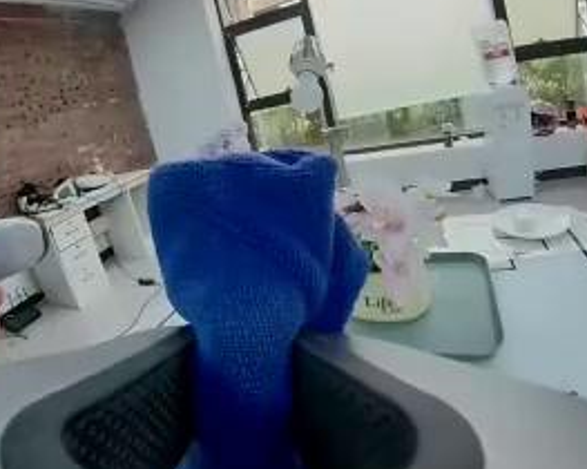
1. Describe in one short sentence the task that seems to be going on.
The gripper is holding up a blue cloth above a table.
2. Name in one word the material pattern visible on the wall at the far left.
Brick
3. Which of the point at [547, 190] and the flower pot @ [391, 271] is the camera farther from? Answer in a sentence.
Between the point at [547, 190] and the flower pot @ [391, 271], the more distant from the lens is the point at [547, 190].
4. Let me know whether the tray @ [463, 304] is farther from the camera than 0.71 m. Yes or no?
no
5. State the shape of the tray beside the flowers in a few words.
Rectangular with rounded corners.
